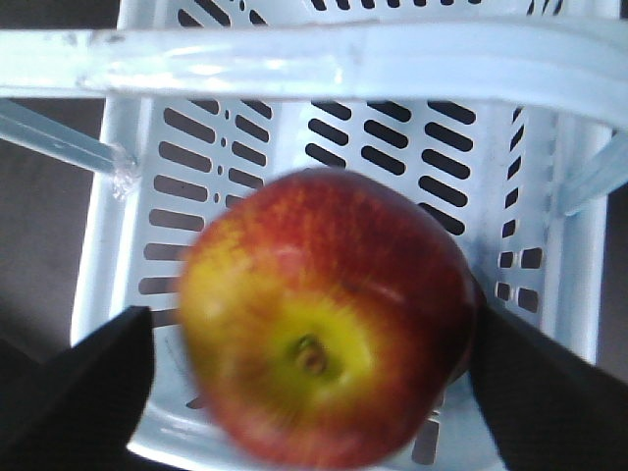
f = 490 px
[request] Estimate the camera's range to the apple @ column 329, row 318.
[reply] Looks like 10.9 cm.
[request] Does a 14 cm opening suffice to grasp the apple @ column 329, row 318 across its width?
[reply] Yep
